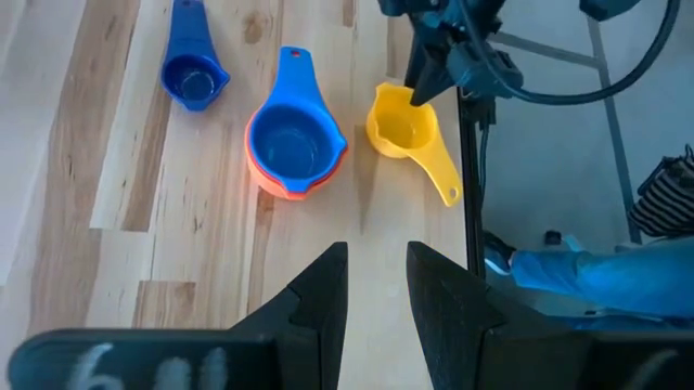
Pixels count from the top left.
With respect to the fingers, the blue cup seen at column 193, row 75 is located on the left.
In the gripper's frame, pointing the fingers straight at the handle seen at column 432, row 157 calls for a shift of 0.07 m to the right and 0.03 m down.
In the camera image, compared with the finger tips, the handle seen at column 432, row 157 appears higher.
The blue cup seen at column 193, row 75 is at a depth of 0.34 m.
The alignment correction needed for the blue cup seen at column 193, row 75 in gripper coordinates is 0.16 m to the left and 0.05 m up.
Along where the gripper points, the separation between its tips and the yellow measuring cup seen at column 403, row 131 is 0.29 m.
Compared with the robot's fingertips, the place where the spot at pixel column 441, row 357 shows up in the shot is lower.
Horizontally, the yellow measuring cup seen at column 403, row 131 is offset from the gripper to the right.
